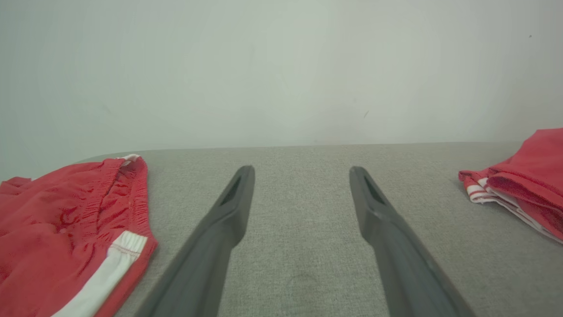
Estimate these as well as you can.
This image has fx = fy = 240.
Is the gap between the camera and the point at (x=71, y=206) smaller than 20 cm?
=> No
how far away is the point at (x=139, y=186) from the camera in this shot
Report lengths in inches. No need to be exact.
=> It's about 11 in away.
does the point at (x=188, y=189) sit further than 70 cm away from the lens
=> No
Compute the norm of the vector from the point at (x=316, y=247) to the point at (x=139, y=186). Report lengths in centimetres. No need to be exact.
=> Somewhere around 22 cm.
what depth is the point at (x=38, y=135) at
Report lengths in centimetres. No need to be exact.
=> Approximately 53 cm.
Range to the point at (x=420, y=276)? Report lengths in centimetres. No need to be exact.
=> Close to 6 cm.
